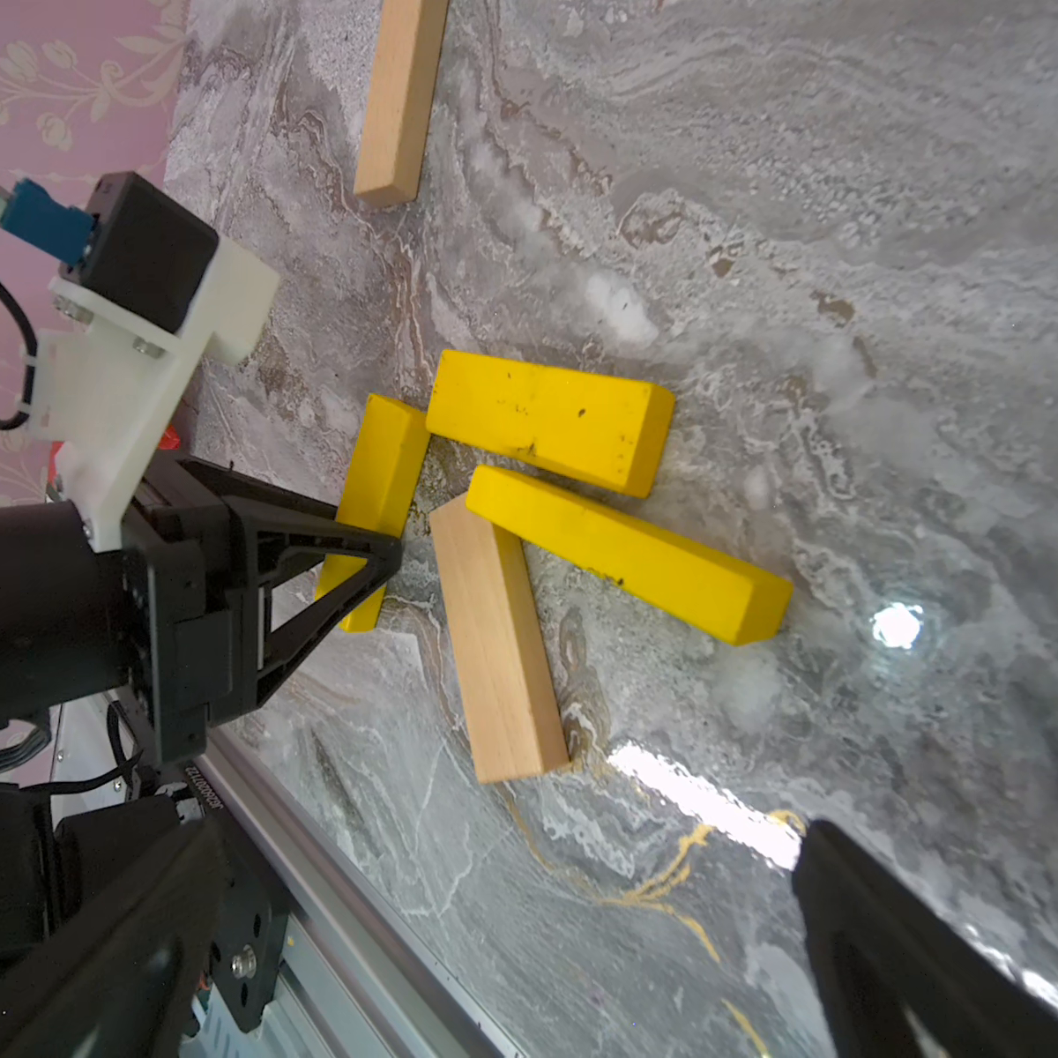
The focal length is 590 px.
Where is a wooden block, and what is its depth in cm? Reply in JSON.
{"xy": [509, 699], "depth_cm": 19.0}
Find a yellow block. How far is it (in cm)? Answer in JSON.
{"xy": [703, 585], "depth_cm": 13.5}
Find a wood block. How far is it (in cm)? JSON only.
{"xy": [385, 108], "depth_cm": 25.6}
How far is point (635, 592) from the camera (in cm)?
14.6
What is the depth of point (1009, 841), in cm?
12.1
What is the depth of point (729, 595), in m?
0.131
